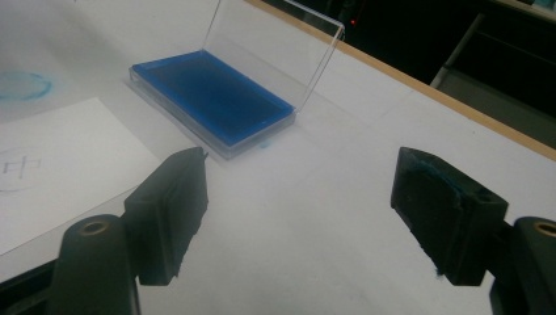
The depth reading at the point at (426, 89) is 452 millimeters.
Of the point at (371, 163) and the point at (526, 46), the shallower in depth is the point at (371, 163).
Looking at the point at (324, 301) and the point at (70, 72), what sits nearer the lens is the point at (324, 301).
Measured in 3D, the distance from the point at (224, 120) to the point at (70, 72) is 156 millimeters.
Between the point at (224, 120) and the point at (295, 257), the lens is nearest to the point at (295, 257).
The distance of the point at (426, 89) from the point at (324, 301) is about 409 millimeters.
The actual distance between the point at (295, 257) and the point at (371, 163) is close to 125 millimeters.
